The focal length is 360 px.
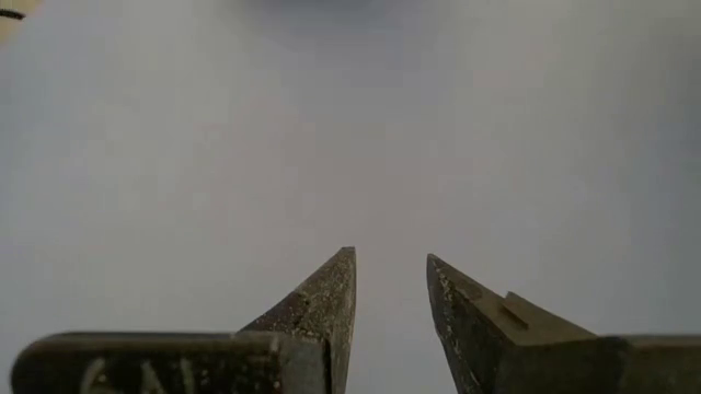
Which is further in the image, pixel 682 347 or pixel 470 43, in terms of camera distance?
pixel 470 43

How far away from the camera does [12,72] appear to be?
269 mm

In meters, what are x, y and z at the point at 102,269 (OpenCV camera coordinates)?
(-0.145, 0.041, 0.204)

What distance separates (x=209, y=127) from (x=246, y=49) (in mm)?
79

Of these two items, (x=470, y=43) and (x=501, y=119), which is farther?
(x=470, y=43)

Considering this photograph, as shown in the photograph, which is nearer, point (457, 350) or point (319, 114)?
point (457, 350)

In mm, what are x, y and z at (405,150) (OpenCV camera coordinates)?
(36, -33, 242)

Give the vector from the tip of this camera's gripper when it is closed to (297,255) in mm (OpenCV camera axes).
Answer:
(-43, 15, 99)

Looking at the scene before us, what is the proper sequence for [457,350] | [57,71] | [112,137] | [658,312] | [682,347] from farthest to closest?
1. [57,71]
2. [112,137]
3. [658,312]
4. [457,350]
5. [682,347]

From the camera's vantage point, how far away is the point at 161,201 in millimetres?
223

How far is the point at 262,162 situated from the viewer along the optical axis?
0.236 m

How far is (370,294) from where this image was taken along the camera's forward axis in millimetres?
199

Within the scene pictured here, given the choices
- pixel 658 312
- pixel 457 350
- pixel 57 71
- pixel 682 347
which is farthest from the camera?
pixel 57 71

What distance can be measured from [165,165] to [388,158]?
0.148 m

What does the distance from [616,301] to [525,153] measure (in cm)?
10.3

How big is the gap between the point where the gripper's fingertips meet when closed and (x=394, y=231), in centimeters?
10.7

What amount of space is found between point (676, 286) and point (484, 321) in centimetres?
21.3

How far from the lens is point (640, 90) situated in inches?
10.50

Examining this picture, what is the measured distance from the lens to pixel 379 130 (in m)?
0.249

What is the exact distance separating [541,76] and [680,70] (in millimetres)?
111

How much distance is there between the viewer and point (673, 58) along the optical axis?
0.282 meters

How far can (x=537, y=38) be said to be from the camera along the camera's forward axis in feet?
0.956

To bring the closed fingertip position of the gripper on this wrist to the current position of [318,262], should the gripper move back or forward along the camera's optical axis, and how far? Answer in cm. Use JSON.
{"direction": "forward", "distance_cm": 9.8}

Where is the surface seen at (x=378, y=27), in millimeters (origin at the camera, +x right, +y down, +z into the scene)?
(22, -143, 295)

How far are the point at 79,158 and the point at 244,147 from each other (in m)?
0.111

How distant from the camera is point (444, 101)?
26.1cm

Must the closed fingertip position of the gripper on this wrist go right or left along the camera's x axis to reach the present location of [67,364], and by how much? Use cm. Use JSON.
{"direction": "left", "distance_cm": 4.0}
